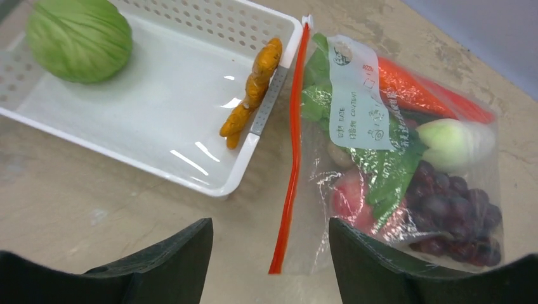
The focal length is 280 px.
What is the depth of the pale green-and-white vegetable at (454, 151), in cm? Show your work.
Real size ≈ 4.9 cm
Opposite edges: (454, 172), (456, 120)
Apparent size = √((456 − 454)² + (172 − 120)²) = 52 px
Distance = focal length × real size / apparent size = 280 × 4.9 / 52 = 26.4 cm
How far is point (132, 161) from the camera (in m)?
0.237
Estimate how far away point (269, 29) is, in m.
0.307
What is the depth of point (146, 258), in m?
0.083
